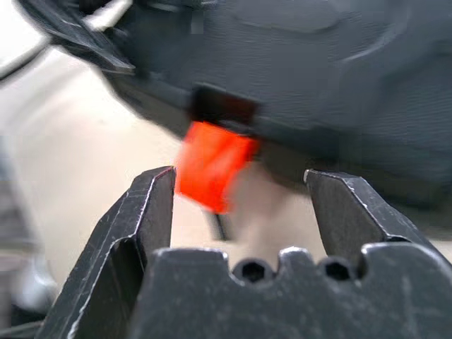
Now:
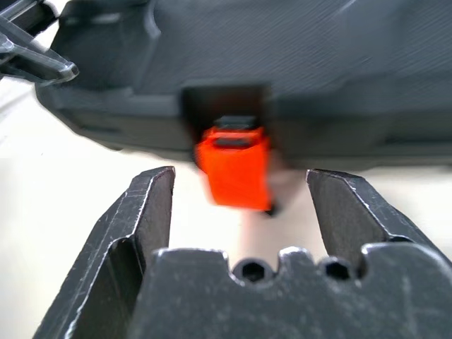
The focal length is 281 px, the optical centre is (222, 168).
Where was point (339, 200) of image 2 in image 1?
on the gripper
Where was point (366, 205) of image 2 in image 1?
on the gripper
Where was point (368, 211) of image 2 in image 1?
on the gripper
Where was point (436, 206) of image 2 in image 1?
out of view
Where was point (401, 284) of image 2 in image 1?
on the gripper
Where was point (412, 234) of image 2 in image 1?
on the gripper
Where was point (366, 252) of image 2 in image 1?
on the gripper
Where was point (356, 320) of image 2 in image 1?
on the gripper
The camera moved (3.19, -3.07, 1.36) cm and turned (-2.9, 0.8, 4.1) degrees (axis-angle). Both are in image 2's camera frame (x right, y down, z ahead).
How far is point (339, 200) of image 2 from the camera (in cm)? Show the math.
Same point in image 1: it moves with the camera, so can't triangulate
Estimated depth ~ 8.3 cm
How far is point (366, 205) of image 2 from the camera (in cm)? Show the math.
Same point in image 1: it moves with the camera, so can't triangulate
Estimated depth ~ 6.8 cm
